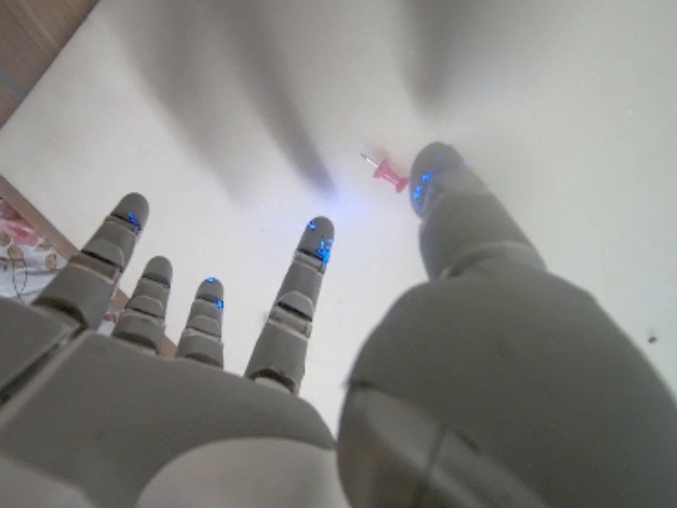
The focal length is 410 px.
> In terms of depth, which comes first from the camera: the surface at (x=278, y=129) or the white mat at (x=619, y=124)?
The white mat at (x=619, y=124) is nearer.
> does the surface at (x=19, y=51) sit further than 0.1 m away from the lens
Yep.
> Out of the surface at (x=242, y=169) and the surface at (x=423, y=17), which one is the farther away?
The surface at (x=242, y=169), it's more distant.
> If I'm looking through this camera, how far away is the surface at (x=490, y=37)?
The camera is 0.149 m from the surface at (x=490, y=37).
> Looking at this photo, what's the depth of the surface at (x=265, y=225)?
Somewhere near 0.258 m.
